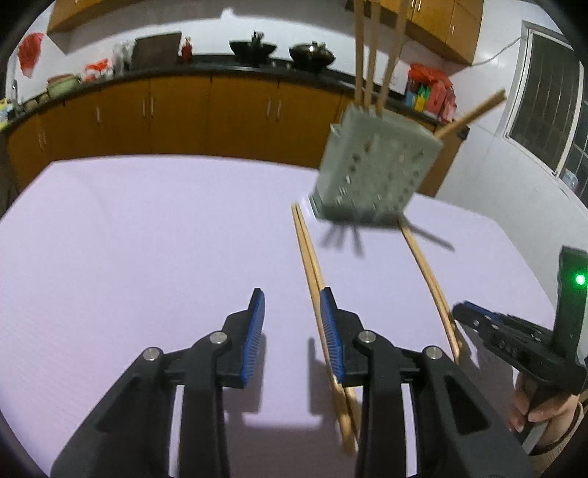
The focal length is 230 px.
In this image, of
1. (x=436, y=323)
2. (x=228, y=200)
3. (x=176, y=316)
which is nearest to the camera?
(x=176, y=316)

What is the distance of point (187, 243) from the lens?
0.707 ft

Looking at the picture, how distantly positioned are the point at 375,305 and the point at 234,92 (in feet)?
4.352

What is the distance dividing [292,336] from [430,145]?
0.861ft

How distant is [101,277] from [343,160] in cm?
28.2

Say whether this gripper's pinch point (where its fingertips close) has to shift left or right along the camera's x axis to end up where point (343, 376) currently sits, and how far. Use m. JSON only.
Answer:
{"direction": "right", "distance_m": 0.017}

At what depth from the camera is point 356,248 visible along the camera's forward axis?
0.266m

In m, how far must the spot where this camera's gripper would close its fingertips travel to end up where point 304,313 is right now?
0.066

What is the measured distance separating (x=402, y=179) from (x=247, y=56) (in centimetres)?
143.0

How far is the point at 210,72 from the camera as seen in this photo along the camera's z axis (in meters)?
0.949

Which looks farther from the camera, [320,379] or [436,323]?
[436,323]

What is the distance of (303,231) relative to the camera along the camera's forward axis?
26.4cm

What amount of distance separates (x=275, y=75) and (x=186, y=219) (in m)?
1.215

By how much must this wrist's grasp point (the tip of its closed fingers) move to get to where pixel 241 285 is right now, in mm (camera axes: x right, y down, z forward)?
(-47, 5, 66)

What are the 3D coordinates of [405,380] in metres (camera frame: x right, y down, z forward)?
(0.042, 0.052, 0.065)

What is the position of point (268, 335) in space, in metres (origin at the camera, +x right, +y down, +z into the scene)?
(-0.020, 0.076, 0.167)

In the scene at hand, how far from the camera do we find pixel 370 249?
0.889 feet

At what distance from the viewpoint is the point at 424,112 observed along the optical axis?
4.990 ft

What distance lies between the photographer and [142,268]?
18.0 centimetres

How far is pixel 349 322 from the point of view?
0.091 m

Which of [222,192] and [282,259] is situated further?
[222,192]

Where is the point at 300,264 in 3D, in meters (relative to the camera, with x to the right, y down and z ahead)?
(0.007, 0.024, 0.229)

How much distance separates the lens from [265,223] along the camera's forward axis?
0.264 m

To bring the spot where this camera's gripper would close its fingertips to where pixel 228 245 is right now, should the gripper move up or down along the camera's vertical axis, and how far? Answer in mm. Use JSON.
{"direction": "up", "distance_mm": 30}

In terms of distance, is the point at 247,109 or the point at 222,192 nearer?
the point at 222,192

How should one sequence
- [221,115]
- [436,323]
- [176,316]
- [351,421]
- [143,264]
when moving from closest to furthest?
[351,421]
[176,316]
[143,264]
[436,323]
[221,115]

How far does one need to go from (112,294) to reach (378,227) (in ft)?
1.103
